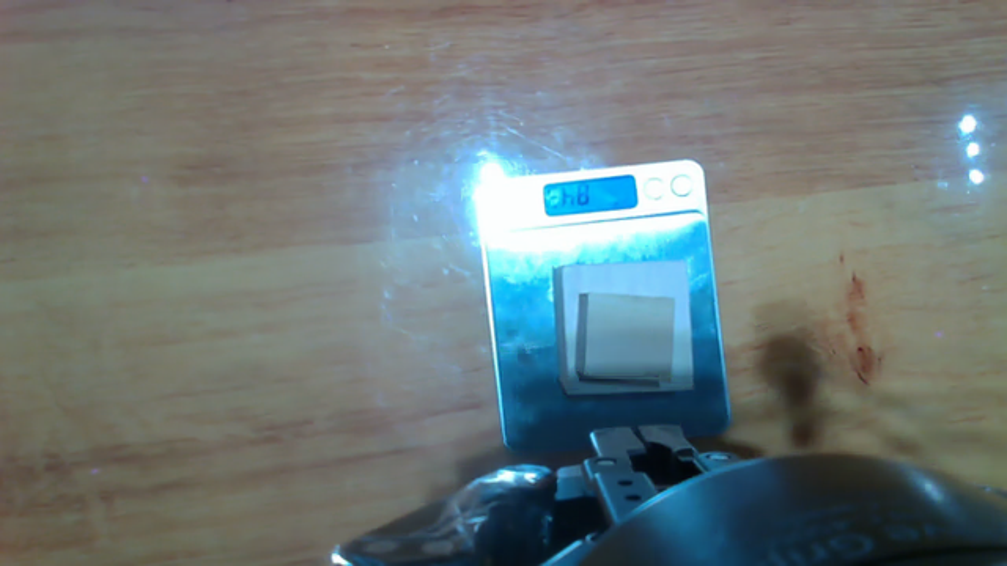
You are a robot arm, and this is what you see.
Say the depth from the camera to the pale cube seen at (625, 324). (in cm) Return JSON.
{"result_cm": 24.5}
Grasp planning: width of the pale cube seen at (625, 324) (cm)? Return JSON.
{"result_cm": 3.3}
